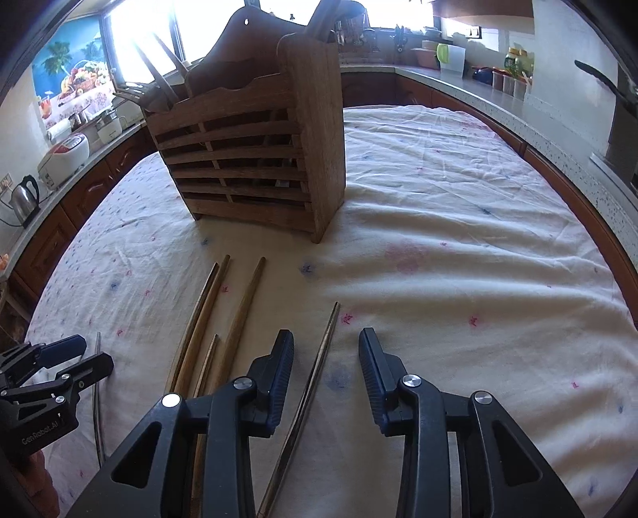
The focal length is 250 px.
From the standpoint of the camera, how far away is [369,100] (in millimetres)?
946

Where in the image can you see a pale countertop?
(530, 116)

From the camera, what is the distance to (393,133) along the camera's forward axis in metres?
0.295

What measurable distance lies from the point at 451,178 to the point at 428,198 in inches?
2.14

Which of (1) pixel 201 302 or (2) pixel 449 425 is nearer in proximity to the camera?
(2) pixel 449 425

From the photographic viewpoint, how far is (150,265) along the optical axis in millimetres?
183

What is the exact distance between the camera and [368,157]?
0.821 feet

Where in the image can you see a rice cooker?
[66,154]

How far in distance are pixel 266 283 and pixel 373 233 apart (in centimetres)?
8.2

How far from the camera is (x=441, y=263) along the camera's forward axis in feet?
0.489

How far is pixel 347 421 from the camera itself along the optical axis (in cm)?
9.9

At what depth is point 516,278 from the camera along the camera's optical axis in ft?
0.434

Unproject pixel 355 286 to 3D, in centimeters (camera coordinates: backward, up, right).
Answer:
(-14.7, -0.8, 1.9)

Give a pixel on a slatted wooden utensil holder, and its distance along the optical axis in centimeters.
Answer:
(255, 159), 14.1 centimeters

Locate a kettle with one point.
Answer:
(24,197)

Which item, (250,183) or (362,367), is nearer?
(362,367)

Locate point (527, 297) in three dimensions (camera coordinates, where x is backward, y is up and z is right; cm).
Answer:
(-12.2, -1.6, 13.6)

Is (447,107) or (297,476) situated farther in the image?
(447,107)

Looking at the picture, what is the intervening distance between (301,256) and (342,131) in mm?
96

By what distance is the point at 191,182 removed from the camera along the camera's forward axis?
17.8 centimetres

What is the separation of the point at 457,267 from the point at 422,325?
0.167 feet
